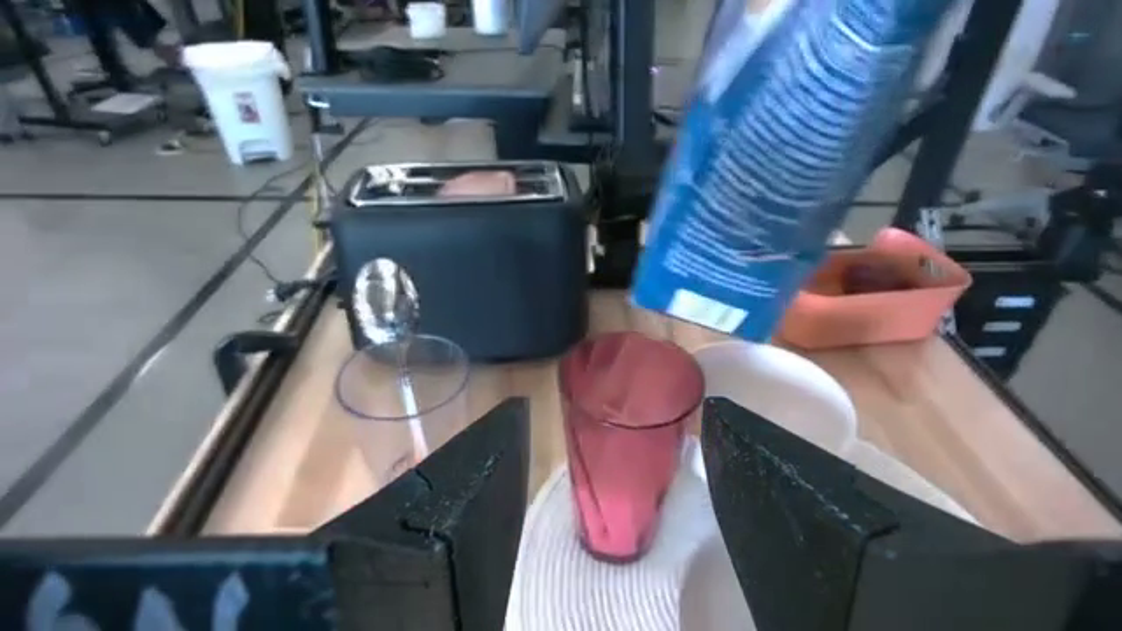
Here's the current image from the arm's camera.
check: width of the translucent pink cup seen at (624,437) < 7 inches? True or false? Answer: true
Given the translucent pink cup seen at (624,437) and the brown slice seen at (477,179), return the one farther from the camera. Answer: the brown slice
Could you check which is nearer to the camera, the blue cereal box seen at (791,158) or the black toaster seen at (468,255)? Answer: the blue cereal box
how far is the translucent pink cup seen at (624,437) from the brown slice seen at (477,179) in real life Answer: approximately 323 millimetres
